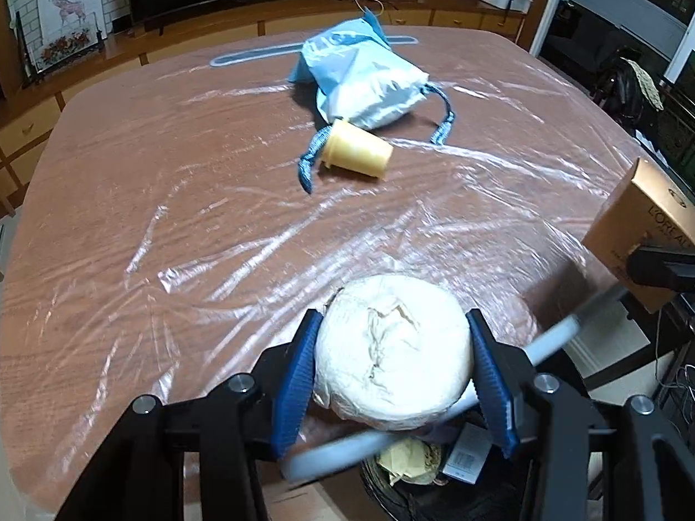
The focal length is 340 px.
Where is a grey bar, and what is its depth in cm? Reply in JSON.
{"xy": [346, 452], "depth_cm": 11.4}
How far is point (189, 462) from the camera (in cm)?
10.4
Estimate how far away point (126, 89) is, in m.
0.273
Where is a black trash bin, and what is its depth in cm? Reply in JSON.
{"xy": [451, 508], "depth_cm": 29.1}
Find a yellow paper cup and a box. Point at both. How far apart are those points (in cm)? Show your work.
Yellow paper cup: pixel (359, 151), depth: about 21.2 cm
Box: pixel (650, 231), depth: about 12.4 cm
Difference in the image plane: about 15.0 cm
Depth difference = 21.2 - 12.4 = 8.8 cm
Straight-line distance = sqrt(difference in the image plane^2 + depth difference^2) = sqrt(15.0^2 + 8.8^2) = 17.4 cm
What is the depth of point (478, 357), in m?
0.098
